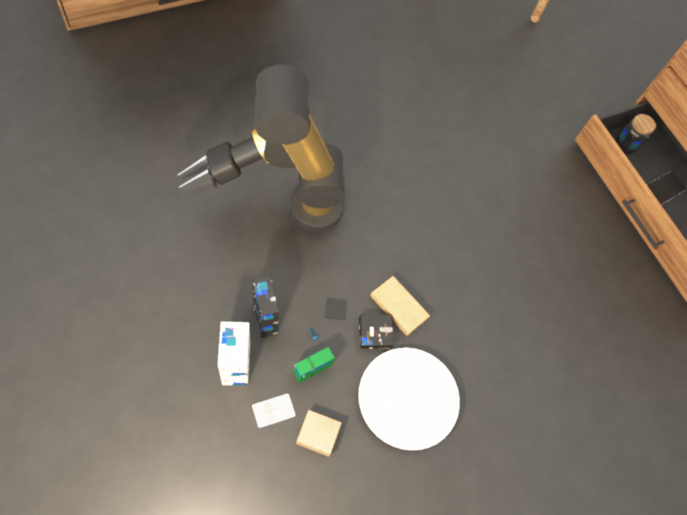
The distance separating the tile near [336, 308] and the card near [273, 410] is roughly 0.29 meters.
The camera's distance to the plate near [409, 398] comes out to 1.49 meters.
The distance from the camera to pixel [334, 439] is 1.40 meters.
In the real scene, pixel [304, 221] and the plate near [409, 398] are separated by 0.51 meters, point to point.
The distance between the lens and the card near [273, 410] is 1.45 meters.
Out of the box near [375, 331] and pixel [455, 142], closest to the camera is the box near [375, 331].
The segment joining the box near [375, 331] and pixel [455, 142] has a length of 0.64 meters.
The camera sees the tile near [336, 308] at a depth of 1.57 meters.
